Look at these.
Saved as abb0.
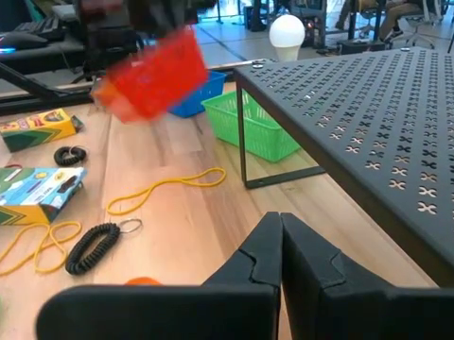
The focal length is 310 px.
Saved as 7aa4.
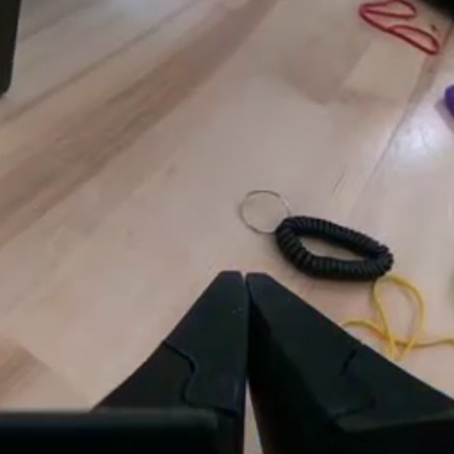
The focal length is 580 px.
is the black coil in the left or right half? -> Right
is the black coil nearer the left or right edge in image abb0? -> Left
